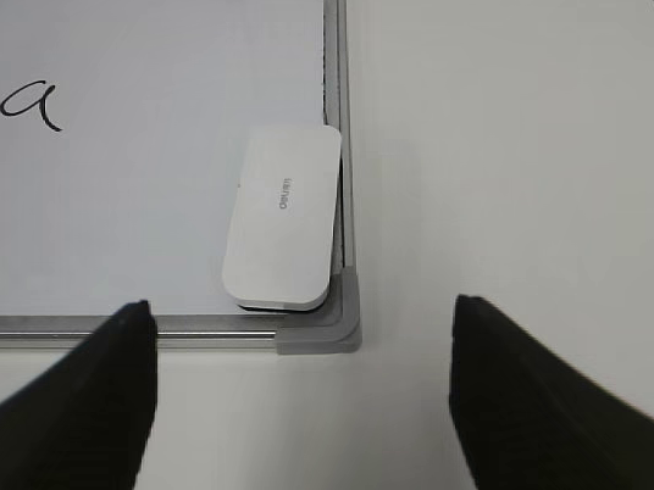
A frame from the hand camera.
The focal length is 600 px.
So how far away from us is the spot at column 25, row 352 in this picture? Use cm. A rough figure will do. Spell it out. thirty-three centimetres
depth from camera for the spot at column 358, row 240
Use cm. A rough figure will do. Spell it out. thirty-six centimetres
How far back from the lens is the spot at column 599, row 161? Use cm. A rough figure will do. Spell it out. thirty-nine centimetres
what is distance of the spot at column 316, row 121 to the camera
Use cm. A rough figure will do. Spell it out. forty centimetres
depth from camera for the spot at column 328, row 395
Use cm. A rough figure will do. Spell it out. thirty-one centimetres
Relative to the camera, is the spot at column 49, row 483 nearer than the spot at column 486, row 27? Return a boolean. true
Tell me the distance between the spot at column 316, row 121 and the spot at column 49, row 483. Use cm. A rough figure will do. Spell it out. thirty-five centimetres
